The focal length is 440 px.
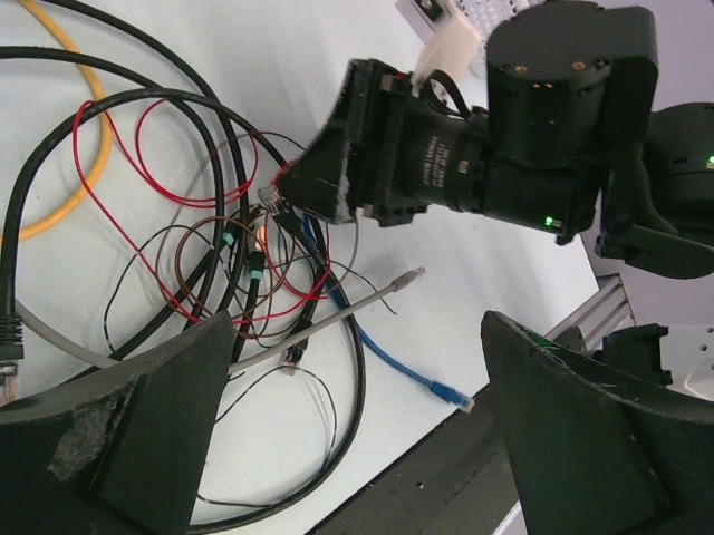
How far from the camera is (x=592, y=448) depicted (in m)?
0.078

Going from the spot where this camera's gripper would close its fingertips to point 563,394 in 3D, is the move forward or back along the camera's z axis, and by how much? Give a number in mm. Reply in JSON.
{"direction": "back", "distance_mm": 60}

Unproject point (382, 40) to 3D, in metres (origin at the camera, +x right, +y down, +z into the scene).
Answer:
(0.024, -0.259, 0.487)

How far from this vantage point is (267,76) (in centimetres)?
37.6

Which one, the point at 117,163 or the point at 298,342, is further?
the point at 298,342

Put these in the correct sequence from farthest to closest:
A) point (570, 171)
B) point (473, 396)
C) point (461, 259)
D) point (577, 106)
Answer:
point (461, 259) > point (473, 396) > point (570, 171) > point (577, 106)

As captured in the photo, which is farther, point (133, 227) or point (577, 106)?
point (133, 227)

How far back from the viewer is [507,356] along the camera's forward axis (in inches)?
4.87

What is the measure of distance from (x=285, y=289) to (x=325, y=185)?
94 millimetres

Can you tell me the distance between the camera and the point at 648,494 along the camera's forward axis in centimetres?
6.4

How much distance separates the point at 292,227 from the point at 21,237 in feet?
0.542

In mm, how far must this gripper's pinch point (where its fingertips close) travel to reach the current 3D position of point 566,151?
139

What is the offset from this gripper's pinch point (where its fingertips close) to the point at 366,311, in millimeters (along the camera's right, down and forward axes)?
(7, 18, 237)

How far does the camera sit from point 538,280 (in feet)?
1.901

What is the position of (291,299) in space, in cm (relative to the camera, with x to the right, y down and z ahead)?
(-5.4, 2.2, 34.2)

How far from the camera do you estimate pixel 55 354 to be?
0.241 meters

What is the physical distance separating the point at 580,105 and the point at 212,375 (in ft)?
0.595

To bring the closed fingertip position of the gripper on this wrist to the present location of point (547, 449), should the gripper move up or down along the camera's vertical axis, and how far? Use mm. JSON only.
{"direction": "down", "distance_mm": 23}

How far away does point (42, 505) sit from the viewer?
6.3 cm

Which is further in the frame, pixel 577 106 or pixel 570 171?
pixel 570 171

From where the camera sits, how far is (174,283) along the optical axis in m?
0.289

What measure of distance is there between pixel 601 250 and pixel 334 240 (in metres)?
0.214

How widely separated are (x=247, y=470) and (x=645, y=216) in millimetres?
279

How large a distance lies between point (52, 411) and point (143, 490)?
3.0 centimetres

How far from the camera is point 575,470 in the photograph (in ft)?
0.278

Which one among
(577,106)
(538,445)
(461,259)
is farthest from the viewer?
(461,259)

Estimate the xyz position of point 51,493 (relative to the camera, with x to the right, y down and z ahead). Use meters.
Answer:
(-0.045, 0.033, 0.063)
